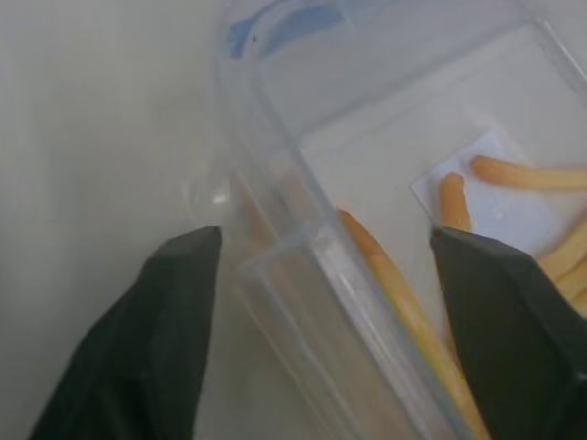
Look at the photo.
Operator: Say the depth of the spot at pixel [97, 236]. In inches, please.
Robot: About 4.4 inches.
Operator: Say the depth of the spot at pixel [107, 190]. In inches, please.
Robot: About 4.5 inches.
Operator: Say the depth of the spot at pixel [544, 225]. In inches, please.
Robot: About 6.5 inches.
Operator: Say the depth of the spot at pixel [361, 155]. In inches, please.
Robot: About 5.8 inches.
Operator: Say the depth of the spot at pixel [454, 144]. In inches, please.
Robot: About 6.3 inches.
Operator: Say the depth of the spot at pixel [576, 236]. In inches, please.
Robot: About 6.4 inches.
